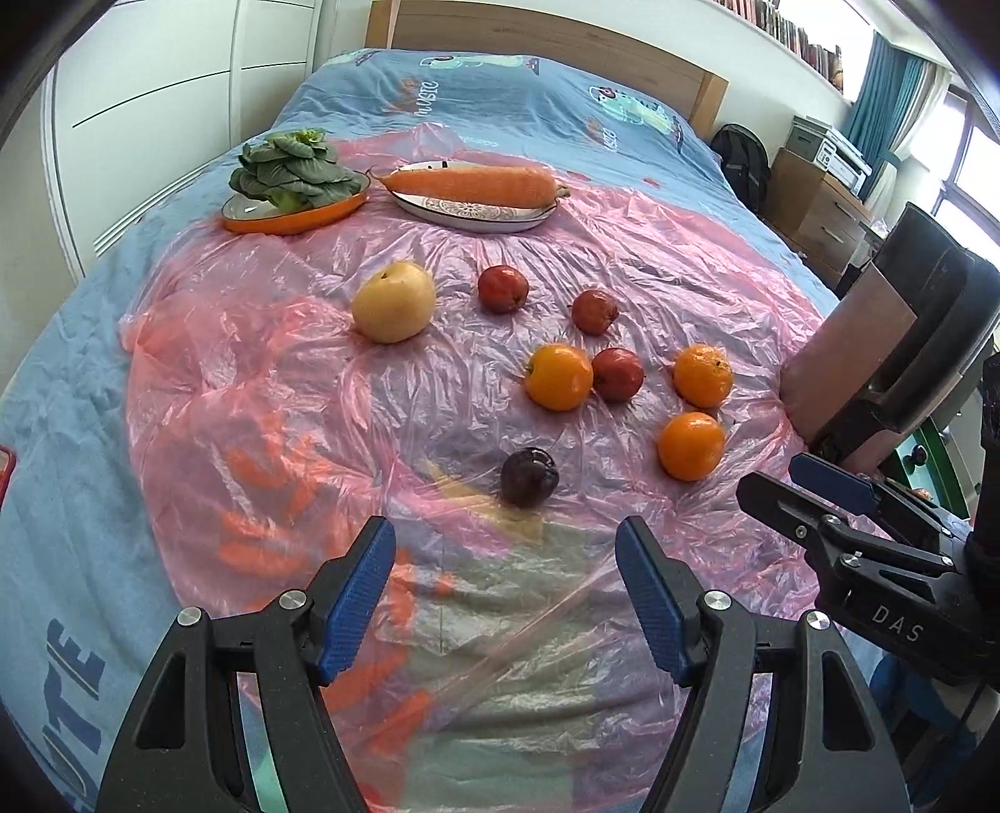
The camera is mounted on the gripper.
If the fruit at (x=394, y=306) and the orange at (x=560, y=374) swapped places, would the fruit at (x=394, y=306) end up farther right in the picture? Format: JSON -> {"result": "yes"}
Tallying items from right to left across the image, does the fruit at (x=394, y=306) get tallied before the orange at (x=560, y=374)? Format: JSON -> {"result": "no"}
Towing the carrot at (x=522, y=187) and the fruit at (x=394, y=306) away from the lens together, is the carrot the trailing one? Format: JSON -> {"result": "no"}
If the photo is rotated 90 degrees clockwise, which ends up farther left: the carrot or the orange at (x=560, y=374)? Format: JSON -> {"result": "the orange"}
